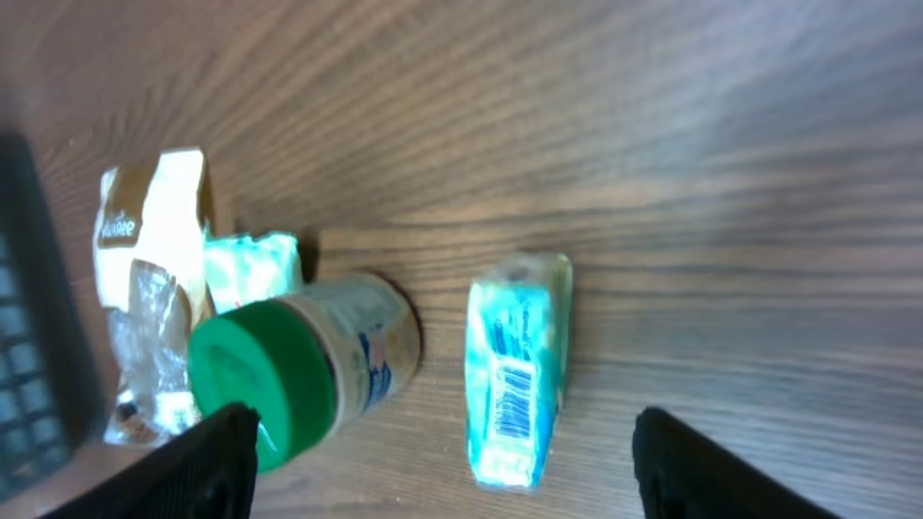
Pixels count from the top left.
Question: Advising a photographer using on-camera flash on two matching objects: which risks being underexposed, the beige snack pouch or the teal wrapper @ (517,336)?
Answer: the beige snack pouch

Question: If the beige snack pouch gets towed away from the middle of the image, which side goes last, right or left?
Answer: right

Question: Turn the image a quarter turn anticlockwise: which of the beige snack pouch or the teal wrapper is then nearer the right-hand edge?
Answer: the teal wrapper

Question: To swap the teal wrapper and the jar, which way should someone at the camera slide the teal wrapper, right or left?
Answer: left

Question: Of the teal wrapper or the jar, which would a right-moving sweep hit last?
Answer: the teal wrapper

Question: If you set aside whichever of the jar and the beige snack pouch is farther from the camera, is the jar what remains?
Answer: yes

